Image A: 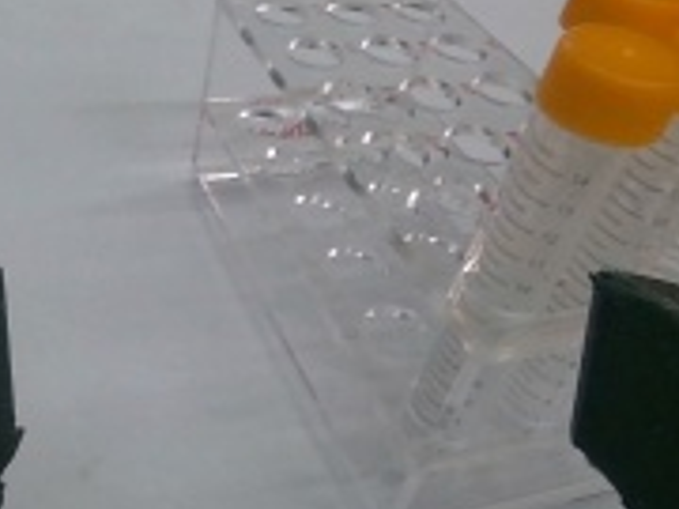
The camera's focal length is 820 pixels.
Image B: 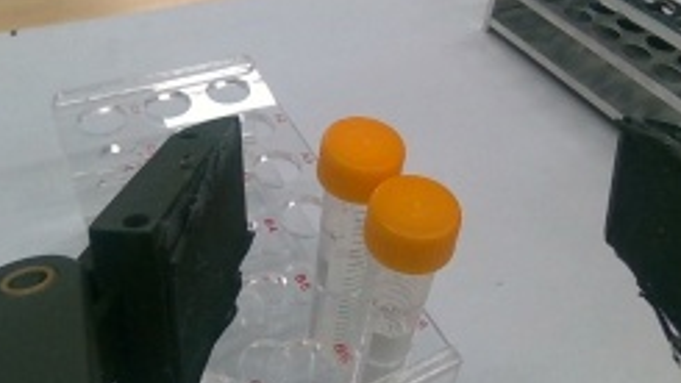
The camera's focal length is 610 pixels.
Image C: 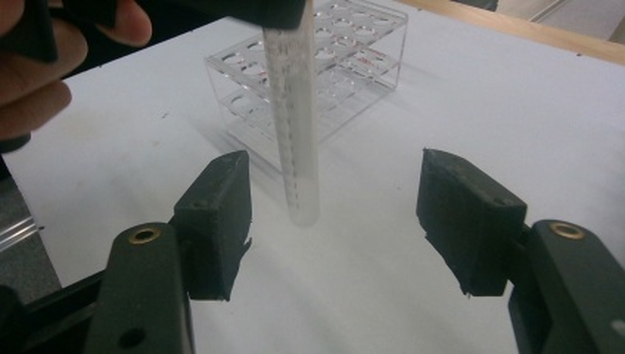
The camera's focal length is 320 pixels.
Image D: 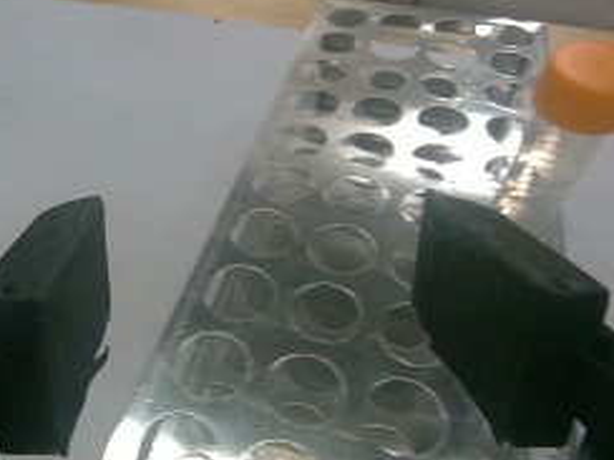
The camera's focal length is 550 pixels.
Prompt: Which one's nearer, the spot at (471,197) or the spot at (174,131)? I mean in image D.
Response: Comparing the spot at (471,197) with the spot at (174,131), the nearer to the camera is the spot at (471,197).

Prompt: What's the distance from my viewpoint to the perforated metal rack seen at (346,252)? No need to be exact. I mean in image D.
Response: Looking through the camera, the perforated metal rack seen at (346,252) is about 6 inches away.

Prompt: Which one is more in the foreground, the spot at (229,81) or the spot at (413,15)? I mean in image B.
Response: Comparing how far the spot at (229,81) and the spot at (413,15) are from the camera, the nearer is the spot at (229,81).

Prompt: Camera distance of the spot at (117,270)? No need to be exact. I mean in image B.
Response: The spot at (117,270) is at a depth of 3 inches.

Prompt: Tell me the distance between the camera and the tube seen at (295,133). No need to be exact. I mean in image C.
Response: The camera is separated from the tube seen at (295,133) by 5 inches.

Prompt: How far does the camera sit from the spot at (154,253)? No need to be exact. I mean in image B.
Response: Relative to the camera, the spot at (154,253) sits at a depth of 3 inches.

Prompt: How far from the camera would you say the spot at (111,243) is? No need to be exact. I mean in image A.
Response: The distance from the camera to the spot at (111,243) comes out to 10 inches.

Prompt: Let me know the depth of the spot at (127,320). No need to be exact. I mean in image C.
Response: The camera sees the spot at (127,320) at a depth of 2 inches.

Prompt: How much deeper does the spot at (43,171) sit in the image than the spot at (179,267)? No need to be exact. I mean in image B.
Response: Seen from the camera, the spot at (43,171) lies further off than the spot at (179,267) by about 9 inches.

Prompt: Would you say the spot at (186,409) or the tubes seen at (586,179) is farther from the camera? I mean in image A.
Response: Between the tubes seen at (586,179) and the spot at (186,409), the one that lies farther from the camera is the spot at (186,409).

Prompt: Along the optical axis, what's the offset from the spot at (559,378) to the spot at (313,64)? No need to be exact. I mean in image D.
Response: The spot at (313,64) is more remote from the camera than the spot at (559,378) by 6 inches.

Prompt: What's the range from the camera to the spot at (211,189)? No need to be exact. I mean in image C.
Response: The estimated depth of the spot at (211,189) from the camera is 3 inches.

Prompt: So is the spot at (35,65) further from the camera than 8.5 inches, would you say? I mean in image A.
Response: yes

